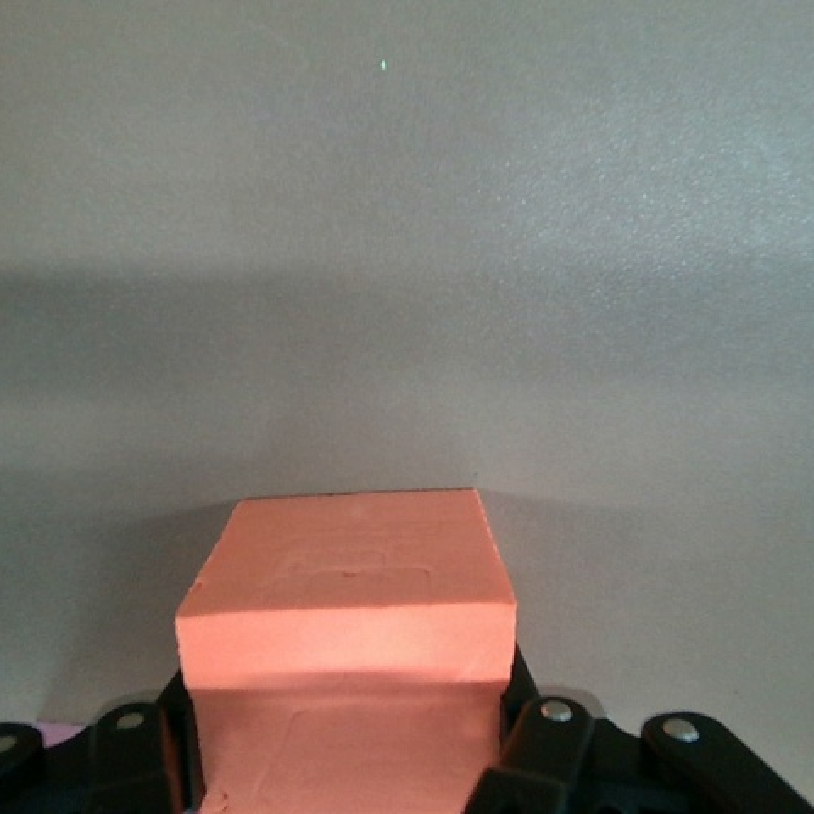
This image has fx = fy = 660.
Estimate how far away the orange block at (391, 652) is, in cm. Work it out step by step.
Physical size: about 6.0 cm
Opposite edges: (180, 652), (512, 652)
Apparent size = 512 - 180 = 332 px
Depth = focal length * physical size / apparent size = 660 * 6.0 / 332 = 11.9 cm
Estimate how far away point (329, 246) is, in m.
0.159
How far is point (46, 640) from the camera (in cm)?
18.0
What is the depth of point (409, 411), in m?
0.168
